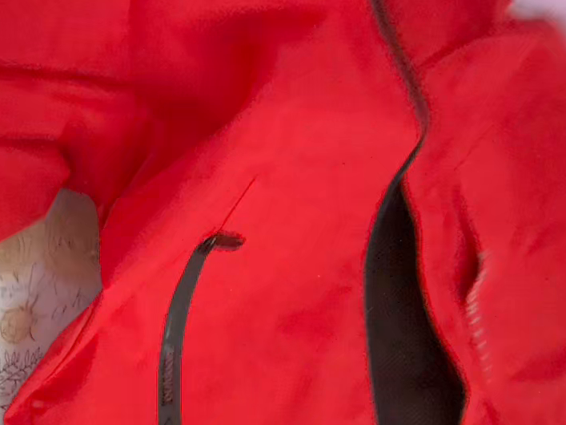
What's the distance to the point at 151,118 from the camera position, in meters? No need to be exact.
about 0.29 m
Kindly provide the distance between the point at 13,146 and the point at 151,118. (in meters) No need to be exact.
about 0.08 m
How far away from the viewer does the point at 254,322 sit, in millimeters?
about 325 mm
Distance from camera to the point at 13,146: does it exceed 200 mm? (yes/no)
yes
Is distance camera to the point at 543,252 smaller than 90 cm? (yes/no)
yes
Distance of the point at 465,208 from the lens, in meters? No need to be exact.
about 0.42 m
